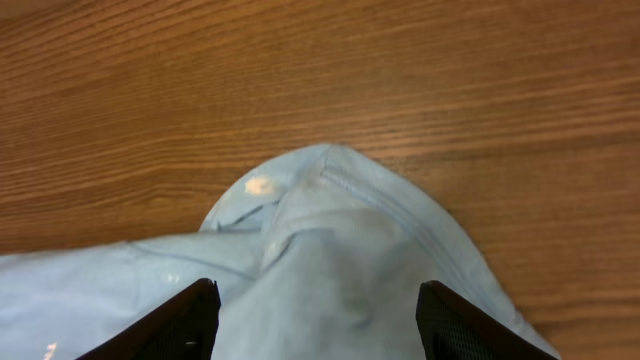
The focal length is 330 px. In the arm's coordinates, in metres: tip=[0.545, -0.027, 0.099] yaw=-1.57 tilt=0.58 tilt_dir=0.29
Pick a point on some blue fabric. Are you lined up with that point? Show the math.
Blue fabric: at (321, 243)
Going straight down, the gripper lands at: (346, 261)
Gap right in the image ≈ -0.014 m
Gap up in the image ≈ 0.010 m
Image right, in the arm's axes = (cos(yaw), sin(yaw)) = (cos(-1.57), sin(-1.57)) = (0.001, -1.000)
Image up, in the arm's axes = (-sin(yaw), cos(yaw)) = (1.000, 0.001)
Move = gap right · image right + gap up · image up = -0.014 · (0.001, -1.000) + 0.010 · (1.000, 0.001) = (0.010, 0.014) m
Target = tip + move = (0.545, -0.027) + (0.010, 0.014) = (0.555, -0.013) m
Length of the move = √(0.010² + 0.014²) = 0.017 m
Lined up (within 0.02 m)? 0.017 < 0.02, so yes
